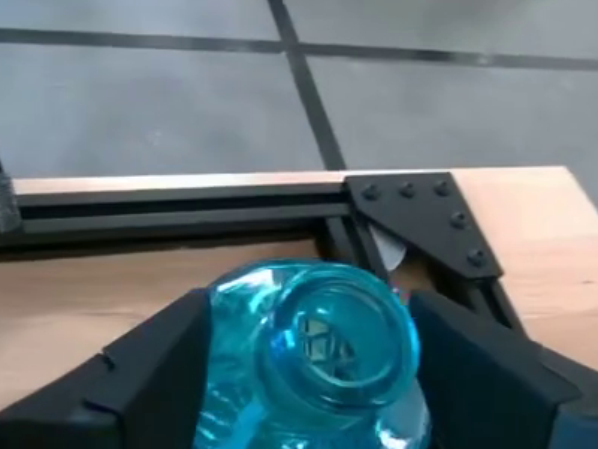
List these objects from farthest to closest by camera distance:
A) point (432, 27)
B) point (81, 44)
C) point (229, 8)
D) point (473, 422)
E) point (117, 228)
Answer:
point (432, 27)
point (229, 8)
point (81, 44)
point (117, 228)
point (473, 422)

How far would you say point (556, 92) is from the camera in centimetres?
208.0

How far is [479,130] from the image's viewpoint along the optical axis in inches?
70.72

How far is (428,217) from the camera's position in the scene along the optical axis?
0.767 feet

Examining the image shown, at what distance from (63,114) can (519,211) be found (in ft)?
4.50

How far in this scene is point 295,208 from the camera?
8.71 inches

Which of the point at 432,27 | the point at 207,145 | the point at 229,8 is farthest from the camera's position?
the point at 432,27

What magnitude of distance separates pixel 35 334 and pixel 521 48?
96.63 inches

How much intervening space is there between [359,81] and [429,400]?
1.79 metres

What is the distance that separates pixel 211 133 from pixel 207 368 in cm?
141.3

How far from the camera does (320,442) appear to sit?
0.330ft

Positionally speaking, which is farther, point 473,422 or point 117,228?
point 117,228

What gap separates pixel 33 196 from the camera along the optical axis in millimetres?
187

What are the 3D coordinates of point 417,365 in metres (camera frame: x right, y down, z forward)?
(0.024, 0.028, 0.099)

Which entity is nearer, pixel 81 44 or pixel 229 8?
pixel 81 44

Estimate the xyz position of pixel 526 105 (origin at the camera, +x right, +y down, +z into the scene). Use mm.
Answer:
(892, -468, 1967)

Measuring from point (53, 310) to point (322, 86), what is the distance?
5.349 ft

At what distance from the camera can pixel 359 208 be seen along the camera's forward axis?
22.4 cm

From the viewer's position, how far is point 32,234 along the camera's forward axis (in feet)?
0.58

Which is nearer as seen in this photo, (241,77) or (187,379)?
(187,379)

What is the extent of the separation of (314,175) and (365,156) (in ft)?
4.46

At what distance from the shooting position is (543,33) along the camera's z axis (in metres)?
2.35

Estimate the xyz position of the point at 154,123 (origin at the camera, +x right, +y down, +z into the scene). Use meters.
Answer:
(-0.433, -0.302, 1.421)
